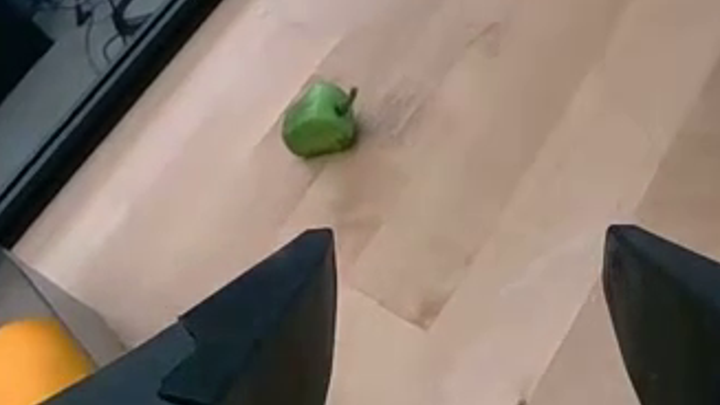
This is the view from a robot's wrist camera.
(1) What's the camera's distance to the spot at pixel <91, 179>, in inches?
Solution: Approx. 16.1 inches
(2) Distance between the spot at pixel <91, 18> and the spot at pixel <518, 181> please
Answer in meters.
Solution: Approx. 2.365 meters
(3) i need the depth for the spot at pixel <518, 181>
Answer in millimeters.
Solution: Approx. 288 millimeters
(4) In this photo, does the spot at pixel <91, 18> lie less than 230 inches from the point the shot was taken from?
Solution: Yes
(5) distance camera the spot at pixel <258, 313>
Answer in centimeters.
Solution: Approx. 7.7 centimeters
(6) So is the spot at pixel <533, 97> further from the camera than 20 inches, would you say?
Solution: No
